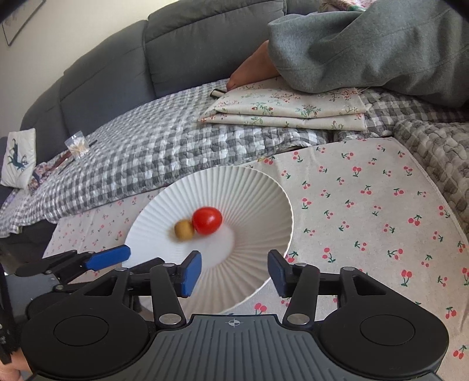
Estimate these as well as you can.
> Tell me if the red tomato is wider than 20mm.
Yes.
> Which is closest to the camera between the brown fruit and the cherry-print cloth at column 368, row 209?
The cherry-print cloth.
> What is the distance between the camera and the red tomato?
Approx. 268mm.
